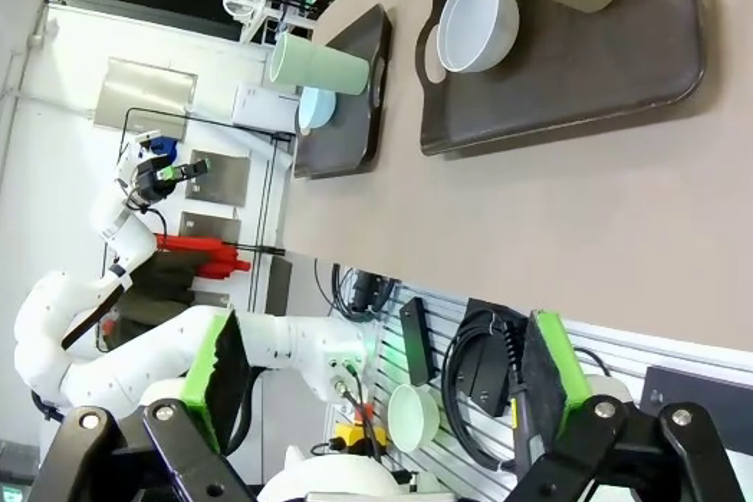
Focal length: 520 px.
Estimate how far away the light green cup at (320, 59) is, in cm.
86.7
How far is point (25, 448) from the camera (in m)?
3.263
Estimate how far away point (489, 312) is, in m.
0.692
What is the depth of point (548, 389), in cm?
10.8
